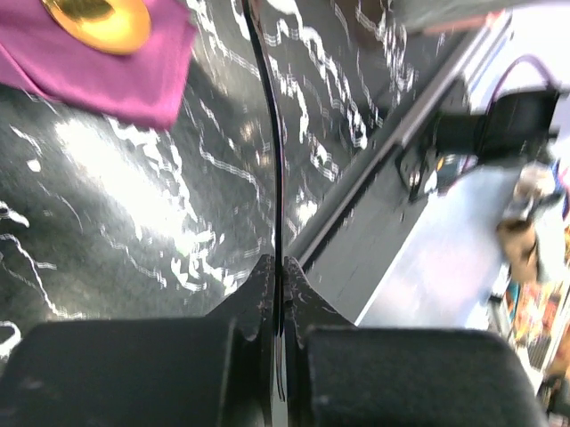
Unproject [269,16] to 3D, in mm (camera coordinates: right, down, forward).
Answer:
(-14, -170, 292)

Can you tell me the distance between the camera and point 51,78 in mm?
188

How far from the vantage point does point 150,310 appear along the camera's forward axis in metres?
0.27

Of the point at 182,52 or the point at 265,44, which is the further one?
the point at 265,44

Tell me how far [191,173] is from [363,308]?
0.29 m

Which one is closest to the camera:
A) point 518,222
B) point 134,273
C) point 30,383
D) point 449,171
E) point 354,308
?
point 30,383

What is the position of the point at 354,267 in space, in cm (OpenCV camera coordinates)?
(8.2, 6.1, 42.2)

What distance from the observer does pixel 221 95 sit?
276 mm

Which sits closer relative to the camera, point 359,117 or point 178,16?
point 178,16

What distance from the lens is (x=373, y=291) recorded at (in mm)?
458

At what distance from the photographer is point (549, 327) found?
8.864 feet

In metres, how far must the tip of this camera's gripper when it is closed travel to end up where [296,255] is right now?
0.21

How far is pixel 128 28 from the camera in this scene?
0.20 metres

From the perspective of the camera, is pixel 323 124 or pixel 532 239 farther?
pixel 532 239

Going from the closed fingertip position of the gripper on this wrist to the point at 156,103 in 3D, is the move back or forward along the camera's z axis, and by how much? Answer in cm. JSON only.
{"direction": "forward", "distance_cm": 6.9}

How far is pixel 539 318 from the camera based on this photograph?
2.62 m

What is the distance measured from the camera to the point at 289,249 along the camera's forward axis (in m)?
0.35

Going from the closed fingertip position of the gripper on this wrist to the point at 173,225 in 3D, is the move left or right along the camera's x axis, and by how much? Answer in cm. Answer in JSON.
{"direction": "left", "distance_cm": 8.6}

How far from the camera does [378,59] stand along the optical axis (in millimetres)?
392

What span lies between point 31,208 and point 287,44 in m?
0.24

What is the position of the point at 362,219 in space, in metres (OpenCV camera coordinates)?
(0.091, 0.003, 0.419)

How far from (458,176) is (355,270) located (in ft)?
0.64

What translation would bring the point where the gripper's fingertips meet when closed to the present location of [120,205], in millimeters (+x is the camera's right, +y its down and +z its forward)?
(-113, -27, 91)

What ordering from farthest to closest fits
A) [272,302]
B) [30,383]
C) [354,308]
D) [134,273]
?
[354,308], [134,273], [272,302], [30,383]

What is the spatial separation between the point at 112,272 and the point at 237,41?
20.2 centimetres

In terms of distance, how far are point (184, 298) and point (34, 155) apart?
147mm

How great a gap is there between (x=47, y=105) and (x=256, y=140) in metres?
0.15
